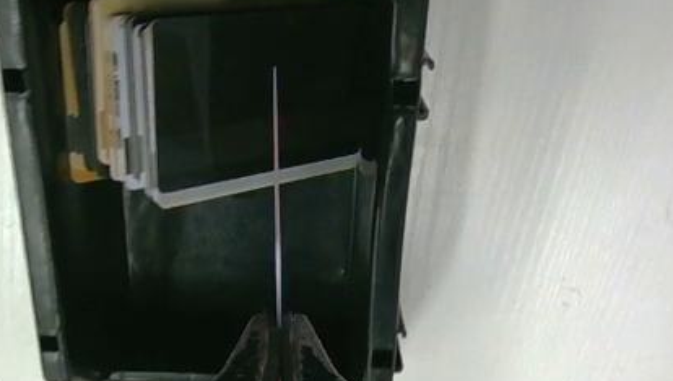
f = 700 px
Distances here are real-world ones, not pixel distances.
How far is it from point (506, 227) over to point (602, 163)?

0.045 meters

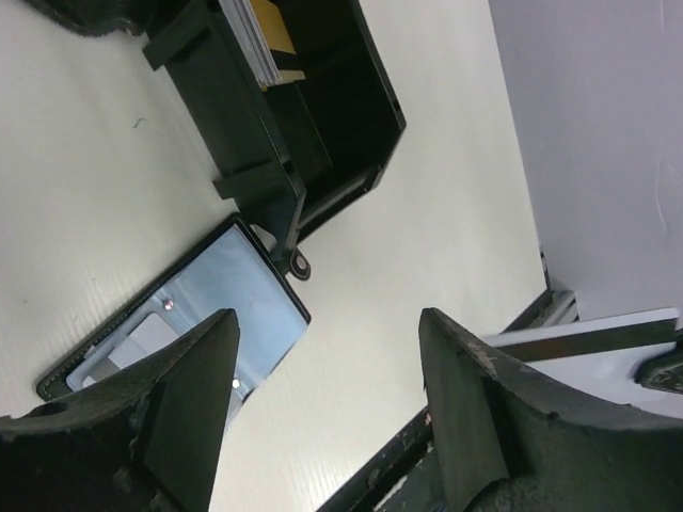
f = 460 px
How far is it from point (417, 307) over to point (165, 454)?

0.389 meters

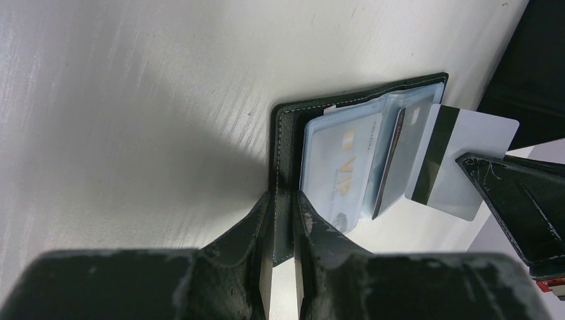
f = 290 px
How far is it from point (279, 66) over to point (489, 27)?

0.203 meters

